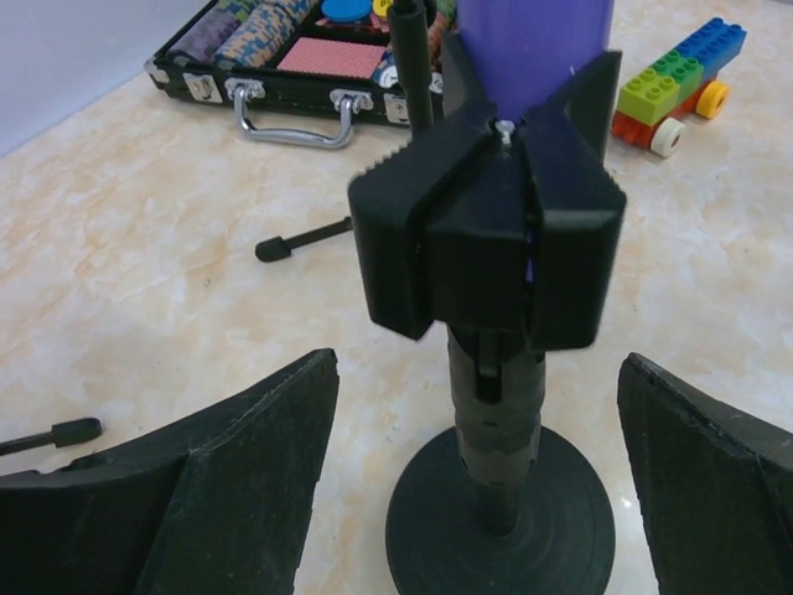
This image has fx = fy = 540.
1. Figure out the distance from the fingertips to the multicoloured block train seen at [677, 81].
33.6 cm
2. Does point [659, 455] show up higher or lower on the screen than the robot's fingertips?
lower
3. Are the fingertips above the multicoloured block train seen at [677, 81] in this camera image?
no
